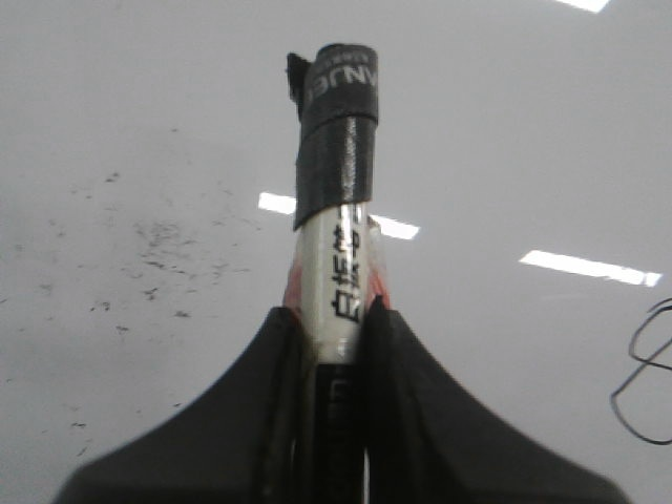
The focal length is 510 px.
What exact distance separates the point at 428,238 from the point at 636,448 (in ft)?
0.68

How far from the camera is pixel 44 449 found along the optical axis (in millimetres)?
264

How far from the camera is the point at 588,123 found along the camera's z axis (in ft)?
1.10

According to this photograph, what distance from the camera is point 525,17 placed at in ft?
1.07

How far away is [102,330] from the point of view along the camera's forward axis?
27.0 cm

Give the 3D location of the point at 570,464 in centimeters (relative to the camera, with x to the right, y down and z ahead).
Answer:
(2.9, 3.0, 6.5)

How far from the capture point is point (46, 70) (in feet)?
0.88

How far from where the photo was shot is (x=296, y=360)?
109mm

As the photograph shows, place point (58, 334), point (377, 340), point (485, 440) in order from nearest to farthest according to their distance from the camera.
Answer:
point (485, 440)
point (377, 340)
point (58, 334)

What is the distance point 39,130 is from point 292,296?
0.690ft

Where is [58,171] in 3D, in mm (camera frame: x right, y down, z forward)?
(-143, -29, 267)

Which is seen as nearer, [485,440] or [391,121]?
[485,440]

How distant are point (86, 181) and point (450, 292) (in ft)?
0.71

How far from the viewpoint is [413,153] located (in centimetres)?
31.0

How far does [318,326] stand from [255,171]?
187 mm

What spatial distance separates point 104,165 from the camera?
27.2 centimetres

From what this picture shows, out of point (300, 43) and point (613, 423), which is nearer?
point (300, 43)

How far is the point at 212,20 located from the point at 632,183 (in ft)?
0.93

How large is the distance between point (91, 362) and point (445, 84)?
0.831ft

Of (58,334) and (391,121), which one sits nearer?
(58,334)

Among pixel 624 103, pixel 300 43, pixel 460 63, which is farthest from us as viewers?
pixel 624 103

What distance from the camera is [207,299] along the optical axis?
282 mm

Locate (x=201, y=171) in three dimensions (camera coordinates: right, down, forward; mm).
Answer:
(-74, -31, 282)
